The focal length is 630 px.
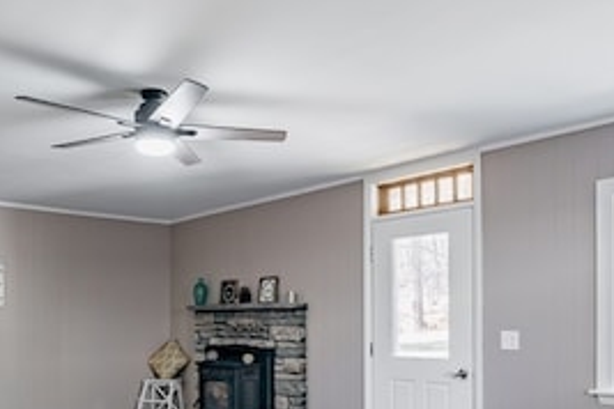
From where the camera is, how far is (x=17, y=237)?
6412 mm

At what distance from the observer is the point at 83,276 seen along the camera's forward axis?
6.81 meters

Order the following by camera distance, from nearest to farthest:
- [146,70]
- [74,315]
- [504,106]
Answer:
[146,70], [504,106], [74,315]

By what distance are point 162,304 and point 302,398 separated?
2.54 meters

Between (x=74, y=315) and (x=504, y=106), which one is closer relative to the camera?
(x=504, y=106)

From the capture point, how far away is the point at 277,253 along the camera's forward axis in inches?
236

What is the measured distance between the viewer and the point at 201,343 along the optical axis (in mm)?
6791

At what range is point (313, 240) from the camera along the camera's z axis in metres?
5.63

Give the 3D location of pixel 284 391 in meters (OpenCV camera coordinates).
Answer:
(-0.21, 1.76, 5.66)

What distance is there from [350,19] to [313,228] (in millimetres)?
3166

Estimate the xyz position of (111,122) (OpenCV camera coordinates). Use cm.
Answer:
(-115, -44, 390)

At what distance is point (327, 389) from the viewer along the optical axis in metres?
5.30

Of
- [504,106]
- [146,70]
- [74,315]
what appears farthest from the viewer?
[74,315]

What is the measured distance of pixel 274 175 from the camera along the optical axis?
526cm

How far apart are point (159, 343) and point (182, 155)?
420 cm

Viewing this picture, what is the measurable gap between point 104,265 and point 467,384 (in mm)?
4351

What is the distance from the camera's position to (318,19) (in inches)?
104

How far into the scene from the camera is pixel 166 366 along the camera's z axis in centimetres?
698

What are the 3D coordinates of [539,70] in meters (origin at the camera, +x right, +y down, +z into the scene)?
(1.11, -0.61, 3.13)

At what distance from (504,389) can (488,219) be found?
3.82 feet

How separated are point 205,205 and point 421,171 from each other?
260 cm
